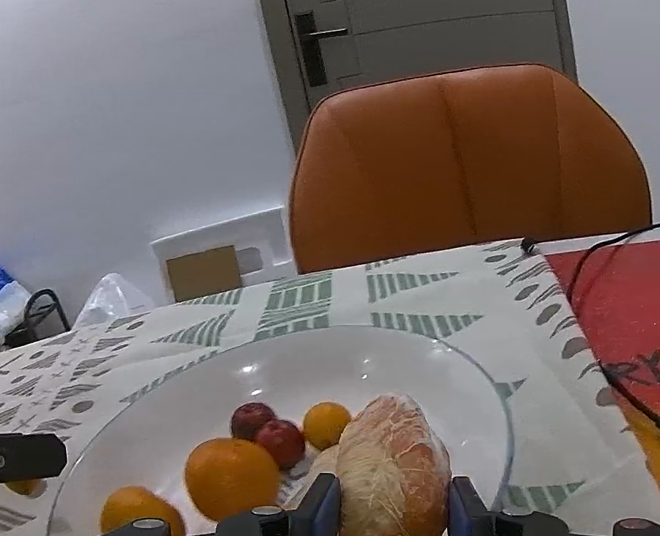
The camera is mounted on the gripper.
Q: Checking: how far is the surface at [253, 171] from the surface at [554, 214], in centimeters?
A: 117.2 centimeters
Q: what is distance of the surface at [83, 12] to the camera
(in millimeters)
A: 1571 millimeters
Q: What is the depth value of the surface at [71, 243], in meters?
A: 1.840 meters
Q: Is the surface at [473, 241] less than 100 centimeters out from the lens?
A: yes
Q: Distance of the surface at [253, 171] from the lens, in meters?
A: 1.719 meters
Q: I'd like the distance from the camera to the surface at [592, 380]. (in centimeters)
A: 23.4 centimeters
